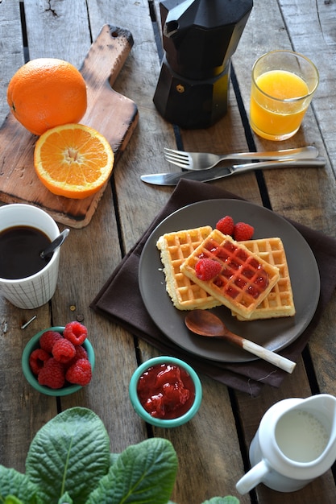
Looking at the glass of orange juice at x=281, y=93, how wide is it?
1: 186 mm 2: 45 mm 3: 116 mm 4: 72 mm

4: 72 mm

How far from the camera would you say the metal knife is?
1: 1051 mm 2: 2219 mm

1: 1051 mm

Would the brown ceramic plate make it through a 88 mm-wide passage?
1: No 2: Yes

1: No

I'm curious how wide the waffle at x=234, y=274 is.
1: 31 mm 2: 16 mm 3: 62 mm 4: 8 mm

3: 62 mm

